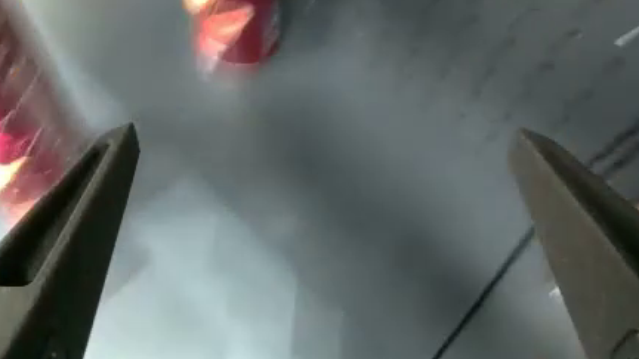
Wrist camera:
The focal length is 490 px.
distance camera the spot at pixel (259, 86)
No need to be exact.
Depth: 37 centimeters.
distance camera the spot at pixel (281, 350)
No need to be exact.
Depth: 29 centimeters.
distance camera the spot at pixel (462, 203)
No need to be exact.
Depth: 34 centimeters.
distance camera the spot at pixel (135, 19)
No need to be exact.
Depth: 39 centimeters.
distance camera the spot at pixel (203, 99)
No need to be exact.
Depth: 36 centimeters.
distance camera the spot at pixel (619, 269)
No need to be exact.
Depth: 8 centimeters.
